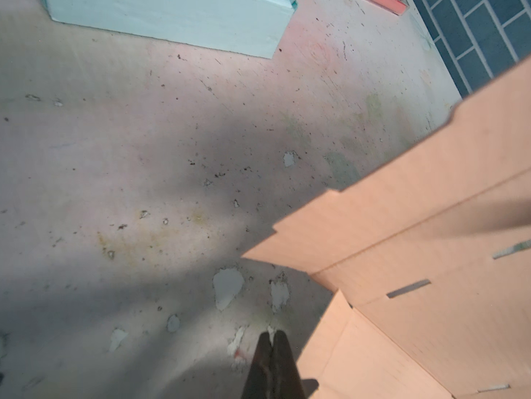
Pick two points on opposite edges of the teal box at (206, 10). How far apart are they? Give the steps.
Physical span: about 14.9 cm
Edge pixels: (48, 10), (294, 10)
Span in pixels = 294 - 48 = 246 px
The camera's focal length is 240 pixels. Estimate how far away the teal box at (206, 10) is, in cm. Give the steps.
Depth = focal length * physical span / span in pixels = 240 * 14.9 / 246 = 14.5 cm
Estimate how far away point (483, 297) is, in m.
0.116
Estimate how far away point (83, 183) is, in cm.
11.7
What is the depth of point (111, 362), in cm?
10.4
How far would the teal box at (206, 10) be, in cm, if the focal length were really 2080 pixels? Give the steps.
Depth = focal length * physical span / span in pixels = 2080 * 14.9 / 246 = 126.0 cm
